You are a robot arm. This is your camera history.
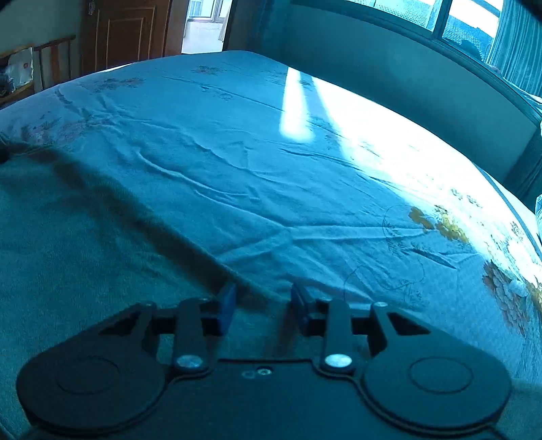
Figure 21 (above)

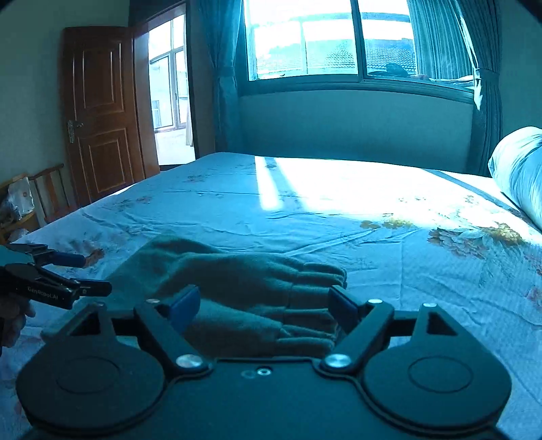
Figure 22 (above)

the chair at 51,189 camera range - 144 cm
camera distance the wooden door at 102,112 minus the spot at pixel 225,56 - 34 cm
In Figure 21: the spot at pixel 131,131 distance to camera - 29 cm
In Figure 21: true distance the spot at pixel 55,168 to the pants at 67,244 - 14 cm
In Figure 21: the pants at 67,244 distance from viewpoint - 15 cm
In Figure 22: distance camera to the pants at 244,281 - 24 cm
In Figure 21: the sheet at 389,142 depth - 43 cm
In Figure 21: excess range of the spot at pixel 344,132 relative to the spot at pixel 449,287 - 20 cm
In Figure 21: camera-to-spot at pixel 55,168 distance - 21 cm
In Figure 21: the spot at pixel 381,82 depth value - 102 cm
